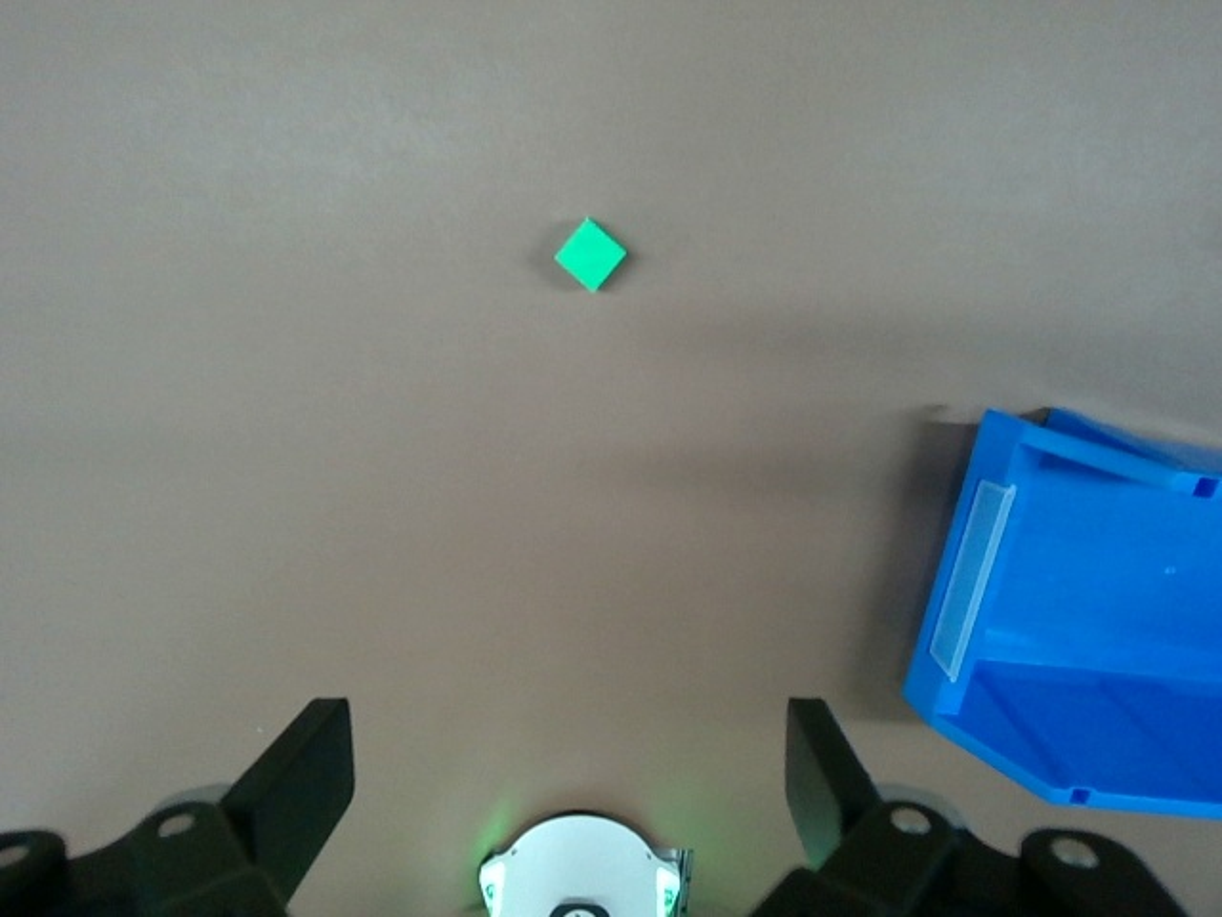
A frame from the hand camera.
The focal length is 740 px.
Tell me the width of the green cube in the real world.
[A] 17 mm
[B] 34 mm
[B]

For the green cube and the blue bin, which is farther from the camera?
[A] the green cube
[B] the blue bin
[B]

